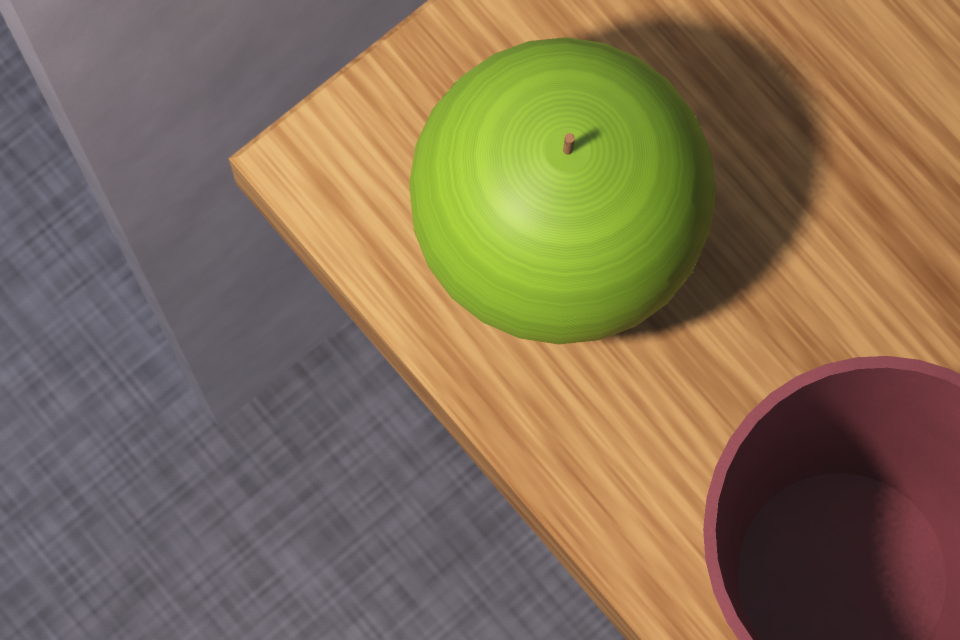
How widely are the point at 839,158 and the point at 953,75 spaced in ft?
0.14

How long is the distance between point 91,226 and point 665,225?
957mm

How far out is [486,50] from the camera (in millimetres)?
720

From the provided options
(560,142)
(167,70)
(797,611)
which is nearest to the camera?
(560,142)

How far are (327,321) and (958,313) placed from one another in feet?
2.73

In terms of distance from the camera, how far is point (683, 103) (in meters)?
0.66

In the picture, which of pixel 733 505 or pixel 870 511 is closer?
pixel 733 505

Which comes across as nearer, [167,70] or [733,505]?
[733,505]

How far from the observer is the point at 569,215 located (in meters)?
0.63

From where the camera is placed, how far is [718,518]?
61.5cm

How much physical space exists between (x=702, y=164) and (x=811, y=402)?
0.07 m

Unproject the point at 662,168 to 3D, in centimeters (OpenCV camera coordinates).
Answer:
(4.7, -3.9, 64.1)

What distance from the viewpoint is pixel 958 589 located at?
0.67 meters

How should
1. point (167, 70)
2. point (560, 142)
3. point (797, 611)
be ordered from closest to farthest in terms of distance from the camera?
point (560, 142) → point (797, 611) → point (167, 70)

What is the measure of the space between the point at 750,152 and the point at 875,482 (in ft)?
0.33

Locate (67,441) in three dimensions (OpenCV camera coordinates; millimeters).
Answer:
(-250, 74, 1523)

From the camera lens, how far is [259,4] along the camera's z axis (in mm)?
981

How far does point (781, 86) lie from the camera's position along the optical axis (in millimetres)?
719

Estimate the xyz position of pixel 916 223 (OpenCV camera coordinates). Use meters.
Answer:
(0.123, -0.027, 0.710)

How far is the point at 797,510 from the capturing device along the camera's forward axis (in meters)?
0.69

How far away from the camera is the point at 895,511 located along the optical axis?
68.6cm

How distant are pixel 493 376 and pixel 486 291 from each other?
0.06 m

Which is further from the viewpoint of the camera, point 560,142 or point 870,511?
point 870,511
